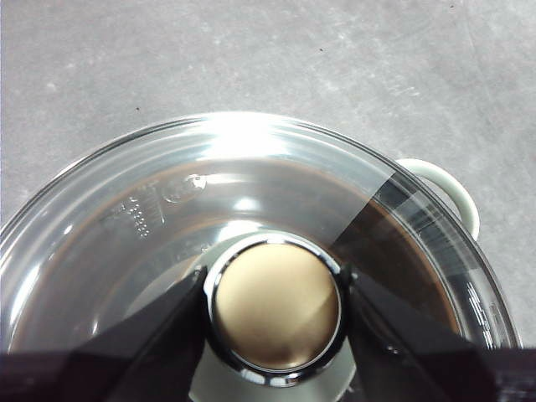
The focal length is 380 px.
> Relative to the TCP, is the lid at (x=123, y=221) off to the right?
a) Yes
b) No
b)
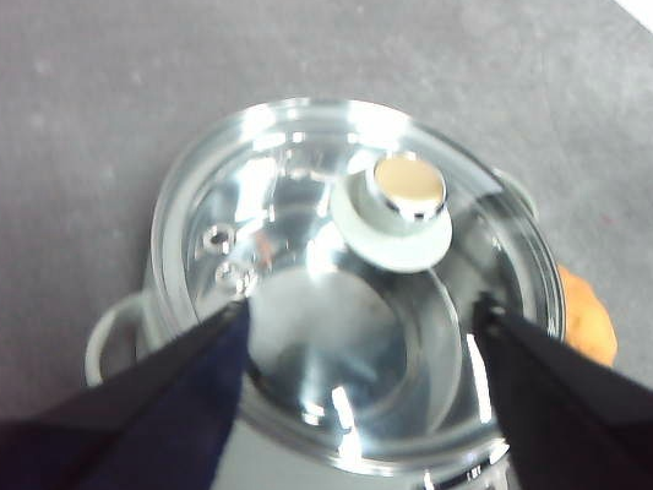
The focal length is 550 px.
> Relative to the TCP, is the lid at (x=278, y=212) off to the right?
a) No
b) Yes
a)
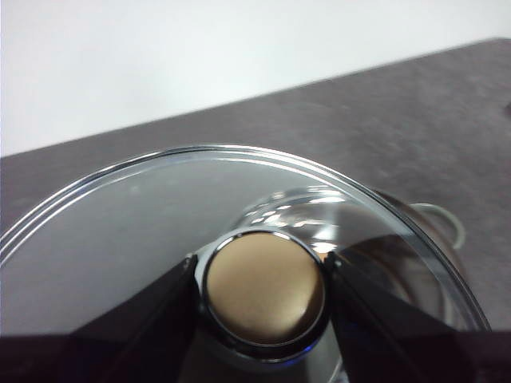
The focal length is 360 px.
> Relative to the TCP, is the lid at (x=104, y=237) off to the right?
a) No
b) Yes
a)
